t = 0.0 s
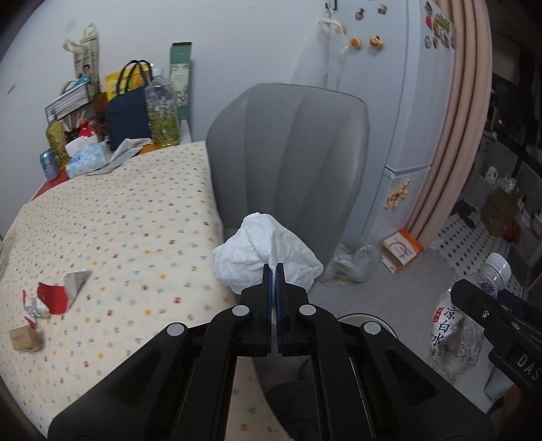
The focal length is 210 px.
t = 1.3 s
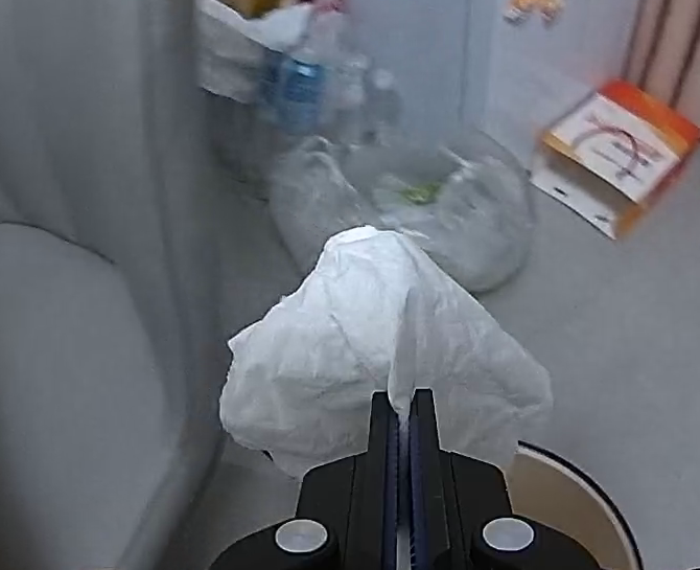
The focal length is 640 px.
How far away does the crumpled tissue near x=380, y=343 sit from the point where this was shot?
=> ~4.8 inches.
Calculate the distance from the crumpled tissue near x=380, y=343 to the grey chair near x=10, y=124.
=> ~19.0 inches.
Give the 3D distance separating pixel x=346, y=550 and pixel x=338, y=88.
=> ~35.8 inches.
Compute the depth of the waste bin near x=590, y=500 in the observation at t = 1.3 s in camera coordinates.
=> ~16.3 inches.
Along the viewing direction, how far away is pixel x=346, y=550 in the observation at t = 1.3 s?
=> ~3.2 inches.
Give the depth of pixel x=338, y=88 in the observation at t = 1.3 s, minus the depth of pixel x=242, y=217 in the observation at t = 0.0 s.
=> 9.8 inches.
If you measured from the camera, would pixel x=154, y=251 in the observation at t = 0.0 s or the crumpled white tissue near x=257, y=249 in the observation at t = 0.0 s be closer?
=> The crumpled white tissue near x=257, y=249 in the observation at t = 0.0 s.
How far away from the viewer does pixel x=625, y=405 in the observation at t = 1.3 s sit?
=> ~34.3 inches.
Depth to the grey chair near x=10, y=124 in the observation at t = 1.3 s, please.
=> ~18.7 inches.
